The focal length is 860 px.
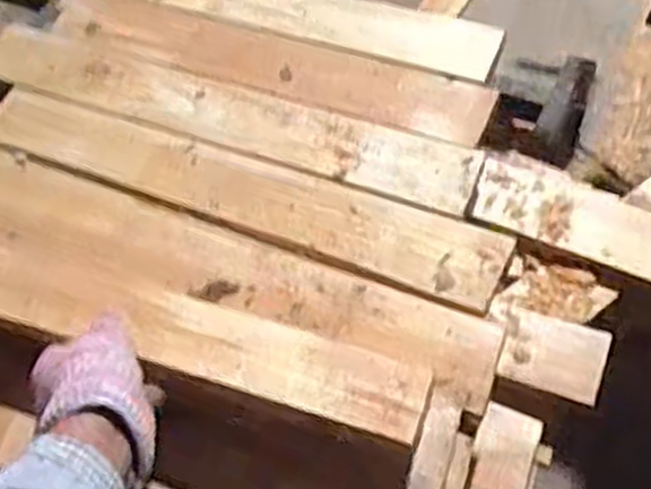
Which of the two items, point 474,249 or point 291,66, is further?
point 291,66

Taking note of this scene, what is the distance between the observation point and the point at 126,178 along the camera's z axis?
794 millimetres

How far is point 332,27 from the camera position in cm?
87.4

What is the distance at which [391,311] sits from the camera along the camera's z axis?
2.284 ft

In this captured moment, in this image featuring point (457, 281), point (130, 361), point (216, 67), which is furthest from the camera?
point (216, 67)

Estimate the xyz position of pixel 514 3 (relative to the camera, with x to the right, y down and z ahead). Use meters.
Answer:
(0.415, -0.526, 1.860)

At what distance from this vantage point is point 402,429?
2.005 ft

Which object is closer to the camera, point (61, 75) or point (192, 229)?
point (192, 229)

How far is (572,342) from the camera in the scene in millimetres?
779

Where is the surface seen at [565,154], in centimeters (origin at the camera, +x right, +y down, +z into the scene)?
(44.4, -16.7, 159.3)

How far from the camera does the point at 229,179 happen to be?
2.581 feet

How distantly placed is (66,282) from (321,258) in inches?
8.50

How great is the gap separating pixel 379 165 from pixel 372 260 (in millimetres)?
98

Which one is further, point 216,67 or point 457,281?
point 216,67

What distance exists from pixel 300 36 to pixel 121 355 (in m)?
0.423

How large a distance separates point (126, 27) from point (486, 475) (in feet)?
1.929

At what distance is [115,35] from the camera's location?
91.8cm

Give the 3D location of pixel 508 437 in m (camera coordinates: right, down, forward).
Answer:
(0.152, 0.159, 0.734)

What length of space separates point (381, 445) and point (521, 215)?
29.6 centimetres

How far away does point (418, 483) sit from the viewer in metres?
0.628

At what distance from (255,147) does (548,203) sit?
0.975 feet

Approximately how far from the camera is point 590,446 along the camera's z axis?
1333 mm

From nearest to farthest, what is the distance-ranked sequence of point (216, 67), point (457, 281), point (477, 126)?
point (457, 281) → point (477, 126) → point (216, 67)
